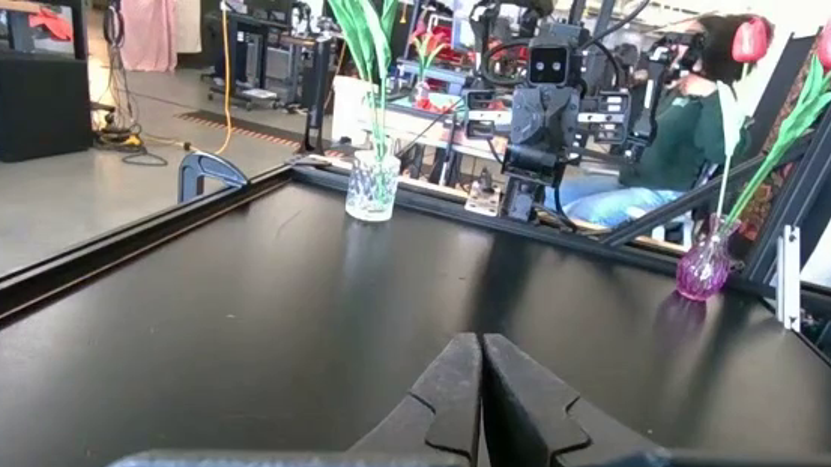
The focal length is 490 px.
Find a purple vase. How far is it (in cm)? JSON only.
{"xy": [704, 263], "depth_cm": 62.2}
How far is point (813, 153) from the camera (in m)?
0.64
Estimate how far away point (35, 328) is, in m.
0.33
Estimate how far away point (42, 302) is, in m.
0.36
